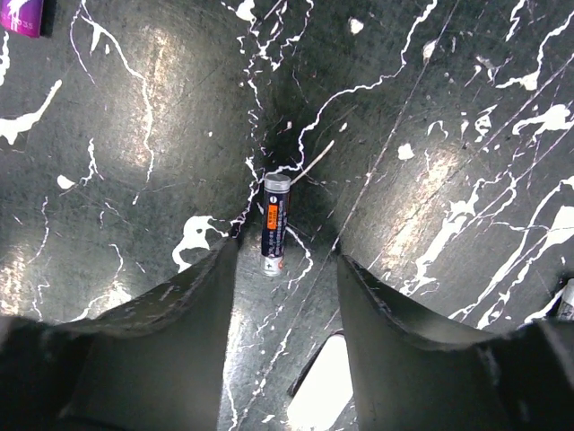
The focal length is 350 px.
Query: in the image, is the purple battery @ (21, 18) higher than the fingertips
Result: Yes
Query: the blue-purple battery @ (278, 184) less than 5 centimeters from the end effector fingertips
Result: Yes
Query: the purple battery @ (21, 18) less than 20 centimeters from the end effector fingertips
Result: Yes
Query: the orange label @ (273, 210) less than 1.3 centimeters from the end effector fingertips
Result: No
